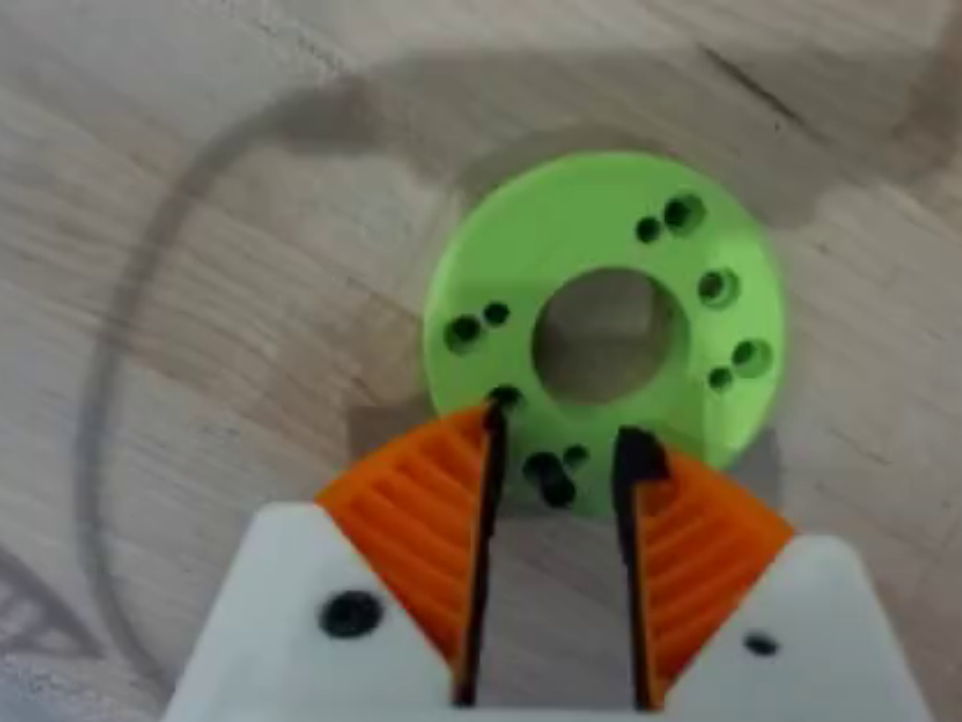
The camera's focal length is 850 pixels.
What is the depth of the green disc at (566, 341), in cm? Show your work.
Physical size ≈ 8.7 cm
Endpoints: (430, 395), (774, 261)
Size in the image = √((774 - 430)² + (395 - 261)²) = 369 px
Distance from the camera = focal length × physical size / size in the image = 850 × 8.7 / 369 = 20.0 cm
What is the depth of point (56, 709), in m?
0.233
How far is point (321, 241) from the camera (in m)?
0.205
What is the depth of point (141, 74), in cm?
19.2
